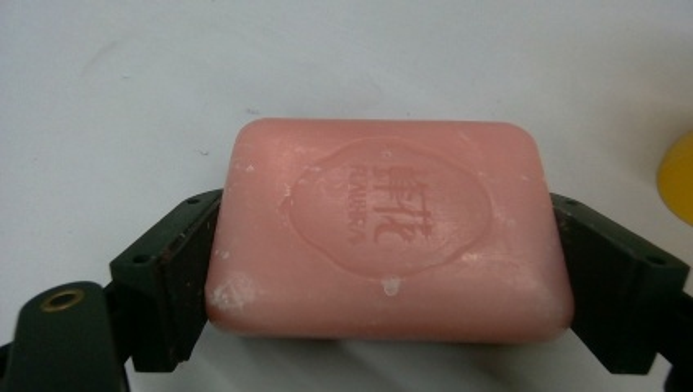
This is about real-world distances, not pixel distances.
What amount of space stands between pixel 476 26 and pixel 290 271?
0.431 ft

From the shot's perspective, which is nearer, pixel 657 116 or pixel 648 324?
pixel 648 324

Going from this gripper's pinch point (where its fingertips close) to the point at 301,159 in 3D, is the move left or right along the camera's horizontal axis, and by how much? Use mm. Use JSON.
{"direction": "left", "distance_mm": 19}

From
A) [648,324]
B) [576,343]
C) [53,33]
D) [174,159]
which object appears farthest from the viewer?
[53,33]

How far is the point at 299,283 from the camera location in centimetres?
6.7

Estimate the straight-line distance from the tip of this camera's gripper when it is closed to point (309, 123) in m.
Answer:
0.040

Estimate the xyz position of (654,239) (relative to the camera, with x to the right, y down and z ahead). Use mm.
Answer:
(91, 13, 103)

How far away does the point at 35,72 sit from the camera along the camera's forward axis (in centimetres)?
13.8

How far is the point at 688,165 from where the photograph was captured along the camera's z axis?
10.3cm

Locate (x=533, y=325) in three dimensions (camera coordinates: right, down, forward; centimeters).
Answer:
(3.5, 2.4, 6.6)

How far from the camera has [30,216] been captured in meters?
0.111

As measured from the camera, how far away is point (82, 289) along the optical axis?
0.205 feet

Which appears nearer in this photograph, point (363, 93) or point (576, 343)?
point (576, 343)

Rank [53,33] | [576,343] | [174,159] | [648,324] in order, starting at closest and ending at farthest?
1. [648,324]
2. [576,343]
3. [174,159]
4. [53,33]

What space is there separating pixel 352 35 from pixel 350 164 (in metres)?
0.089

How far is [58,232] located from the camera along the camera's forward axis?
0.354ft

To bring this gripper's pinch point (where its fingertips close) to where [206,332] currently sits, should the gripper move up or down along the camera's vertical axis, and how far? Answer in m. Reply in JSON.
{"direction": "down", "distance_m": 0.029}

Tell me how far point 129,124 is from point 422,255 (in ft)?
0.375

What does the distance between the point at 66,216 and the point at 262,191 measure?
0.078m

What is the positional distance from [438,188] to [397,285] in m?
0.022

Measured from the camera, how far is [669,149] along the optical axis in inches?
4.61

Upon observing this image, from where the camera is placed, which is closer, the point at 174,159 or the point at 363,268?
the point at 363,268

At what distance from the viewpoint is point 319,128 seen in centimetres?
8.4

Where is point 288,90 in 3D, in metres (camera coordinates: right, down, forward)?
(-0.021, -0.039, 0.131)

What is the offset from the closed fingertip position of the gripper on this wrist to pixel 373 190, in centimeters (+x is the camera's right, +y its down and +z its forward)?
(-0.3, -0.8, -3.8)

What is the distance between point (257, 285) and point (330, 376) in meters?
0.038

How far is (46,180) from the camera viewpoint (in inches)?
4.57
